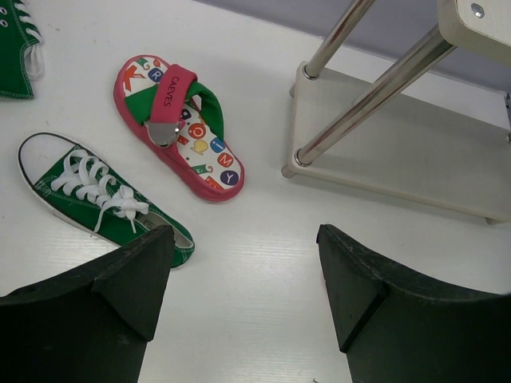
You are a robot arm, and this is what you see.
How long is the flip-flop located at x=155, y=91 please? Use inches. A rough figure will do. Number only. 10
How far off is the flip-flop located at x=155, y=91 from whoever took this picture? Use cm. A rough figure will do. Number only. 44
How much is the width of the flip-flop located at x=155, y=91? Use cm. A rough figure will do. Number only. 12
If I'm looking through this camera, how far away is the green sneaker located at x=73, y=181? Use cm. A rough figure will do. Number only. 37
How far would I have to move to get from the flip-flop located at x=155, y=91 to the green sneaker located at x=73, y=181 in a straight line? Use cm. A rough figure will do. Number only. 17
